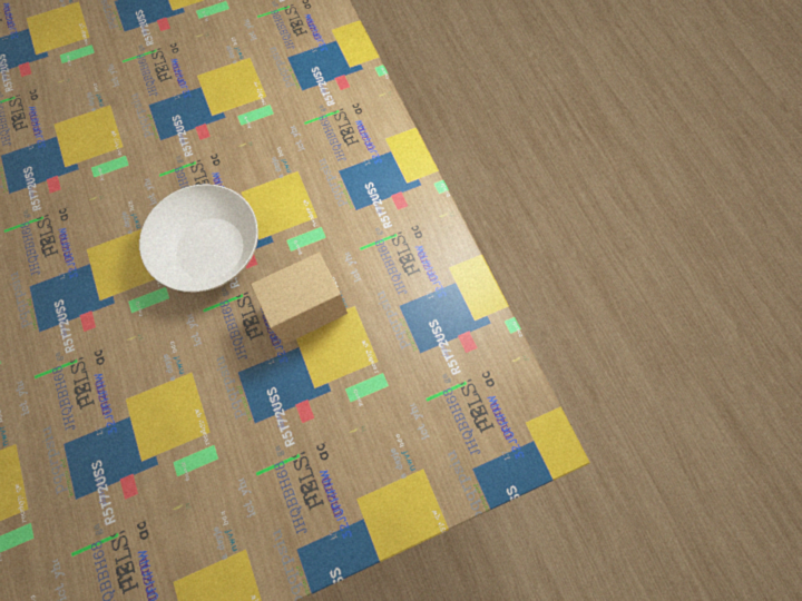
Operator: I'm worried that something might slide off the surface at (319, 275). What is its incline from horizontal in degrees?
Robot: 0
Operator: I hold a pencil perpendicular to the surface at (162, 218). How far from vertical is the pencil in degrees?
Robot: 58
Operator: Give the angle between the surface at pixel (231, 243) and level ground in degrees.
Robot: 0
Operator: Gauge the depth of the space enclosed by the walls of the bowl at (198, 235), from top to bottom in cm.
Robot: 4
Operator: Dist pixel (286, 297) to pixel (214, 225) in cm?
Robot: 19
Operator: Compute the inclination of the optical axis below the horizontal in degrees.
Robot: 72
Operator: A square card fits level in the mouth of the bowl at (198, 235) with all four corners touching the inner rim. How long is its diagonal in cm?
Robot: 15
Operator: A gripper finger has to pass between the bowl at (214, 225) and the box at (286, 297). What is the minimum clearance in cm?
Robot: 4
